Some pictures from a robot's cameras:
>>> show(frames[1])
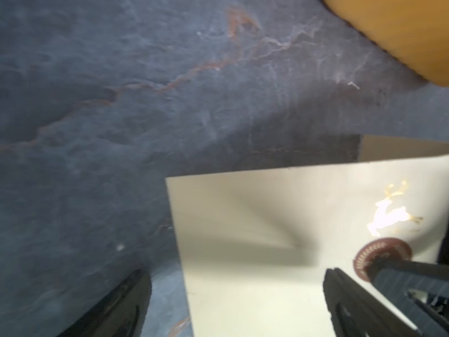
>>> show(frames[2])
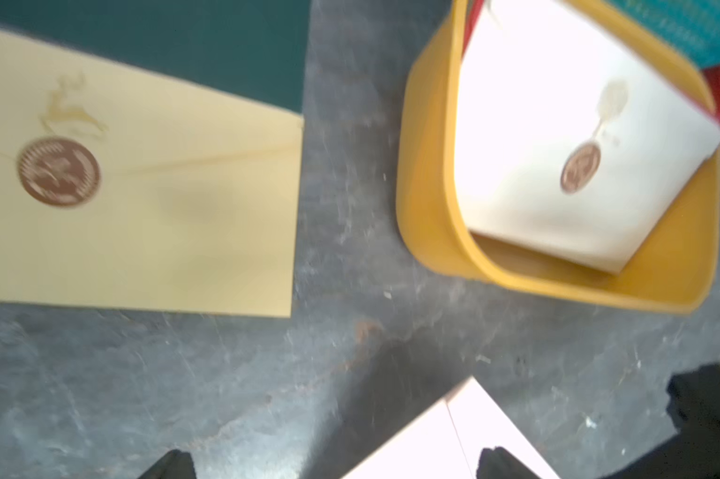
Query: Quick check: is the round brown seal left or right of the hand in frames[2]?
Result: Left.
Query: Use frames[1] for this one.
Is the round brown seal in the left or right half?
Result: Right.
